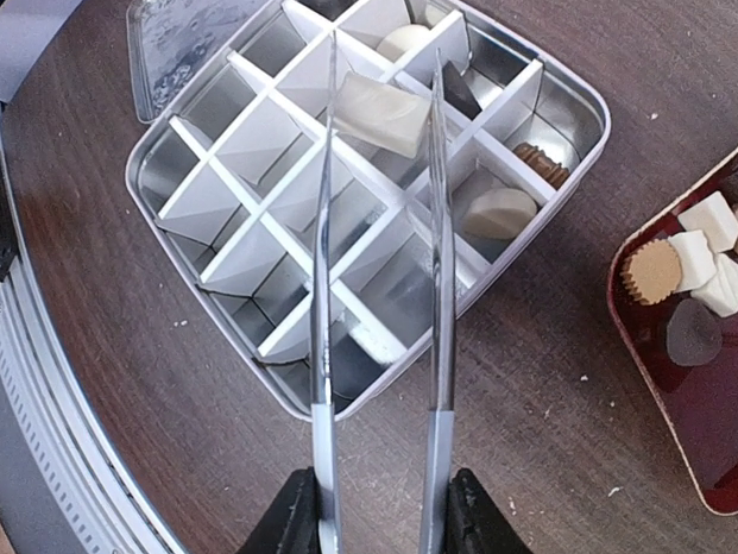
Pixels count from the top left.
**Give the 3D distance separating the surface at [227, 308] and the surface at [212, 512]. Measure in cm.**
14.9 cm

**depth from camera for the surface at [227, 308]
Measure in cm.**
18.3 cm

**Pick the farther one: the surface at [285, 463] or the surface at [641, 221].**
The surface at [285, 463]

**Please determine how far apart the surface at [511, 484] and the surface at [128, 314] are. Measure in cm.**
26.6 cm

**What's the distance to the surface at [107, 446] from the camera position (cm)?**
24.8 cm

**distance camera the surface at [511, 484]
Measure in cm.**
17.9 cm

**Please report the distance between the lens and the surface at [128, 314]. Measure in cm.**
25.1 cm

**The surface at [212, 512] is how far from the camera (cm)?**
22.0 cm

